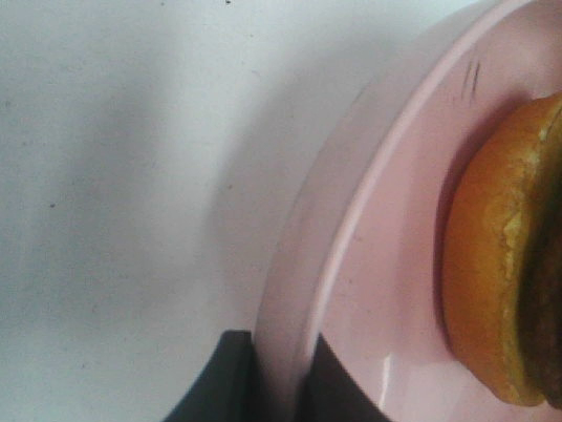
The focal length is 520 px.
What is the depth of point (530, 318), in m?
0.143
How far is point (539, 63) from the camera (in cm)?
14.5
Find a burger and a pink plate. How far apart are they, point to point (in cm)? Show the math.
Burger: at (504, 253), depth ≈ 14.0 cm
Pink plate: at (373, 273), depth ≈ 14.3 cm
Gap in the image plane ≈ 3.4 cm
Depth gap = 14.3 - 14.0 = 0.3 cm
Distance = √(gap in the image plane² + depth gap²) = √(3.4² + 0.3²) = 3.4 cm
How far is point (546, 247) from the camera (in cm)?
14.1
